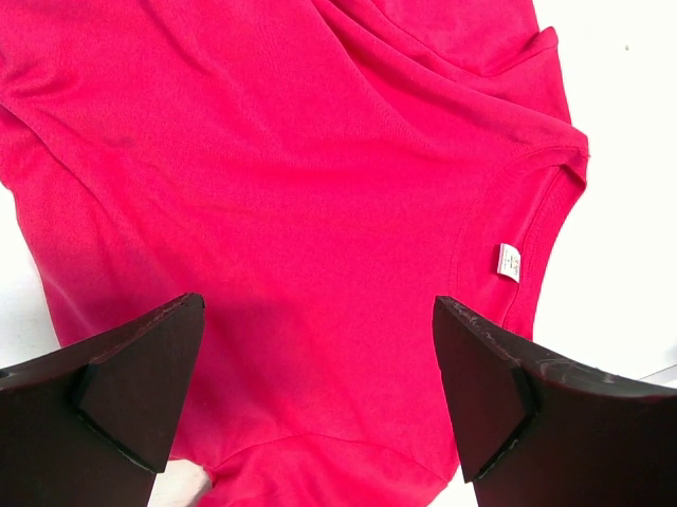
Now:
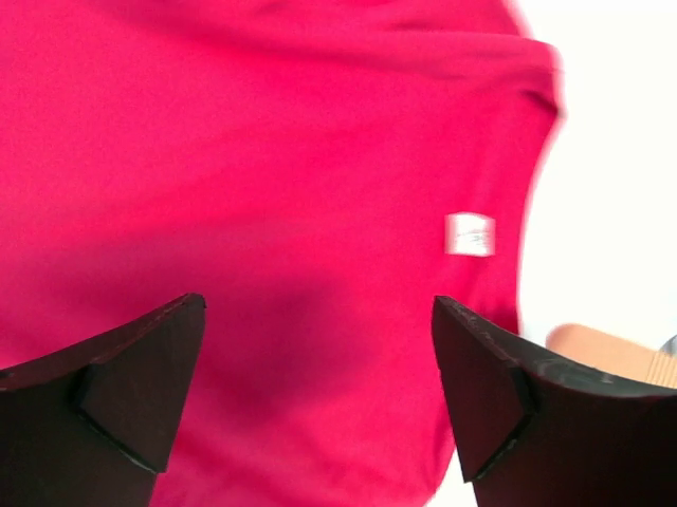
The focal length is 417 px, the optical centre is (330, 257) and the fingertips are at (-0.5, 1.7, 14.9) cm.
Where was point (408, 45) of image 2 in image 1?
[495, 110]
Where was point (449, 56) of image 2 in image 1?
[520, 124]
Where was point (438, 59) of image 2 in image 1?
[512, 125]
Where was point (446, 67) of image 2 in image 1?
[516, 132]
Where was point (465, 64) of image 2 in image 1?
[528, 133]
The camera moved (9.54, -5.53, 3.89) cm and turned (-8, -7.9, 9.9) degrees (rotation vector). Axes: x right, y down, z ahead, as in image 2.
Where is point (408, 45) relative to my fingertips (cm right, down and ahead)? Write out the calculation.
Same point in image 1: (495, 110)
Lens distortion: small
With the camera's turn undone = (495, 110) rotated by (8, 7.9, -9.9) degrees = (542, -8)
Parallax in x = 542 − 408 = 134 px
Pixels from centre = 542 − 330 = 212 px
Depth = (focal length × move right − pixels from centre × move ahead) / parallax = (417 × 9.54 − 212 × 3.89) / 134 = (3978.18 − 824.68) / 134 = 3153.5 / 134 = 23.5 cm
Right of the camera = (x − centre x) × depth / focal length = (408 − 330) × 23.5 / 417 = 4.4 cm
Down from the camera = (y − centre y) × depth / focal length = (45 − 257) × 23.5 / 417 = -11.9 cm
Offset = (right, down, depth) − fingertips = (4.4, -11.9, 23.5) − (-0.5, 1.7, 14.9) = (4.9, -13.6, 8.6) cm
Between the fingers? no
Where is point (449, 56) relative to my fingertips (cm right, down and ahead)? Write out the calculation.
Same point in image 1: (520, 124)
Lens distortion: small
With the camera's turn undone = (520, 124) rotated by (8, 7.9, -9.9) degrees = (574, 2)
Parallax in x = 574 − 449 = 125 px
Pixels from centre = 574 − 330 = 244 px
Depth = (focal length × move right − pixels from centre × move ahead) / parallax = (417 × 9.54 − 244 × 3.89) / 125 = (3978.18 − 949.16) / 125 = 3029.02 / 125 = 24.2 cm
Right of the camera ≈ 7.0 cm
Down from the camera ≈ -11.8 cm
Offset = (right, down, depth) − fingertips = (7.0, -11.8, 24.2) − (-0.5, 1.7, 14.9) = (7.5, -13.5, 9.3) cm
Between the fingers? no
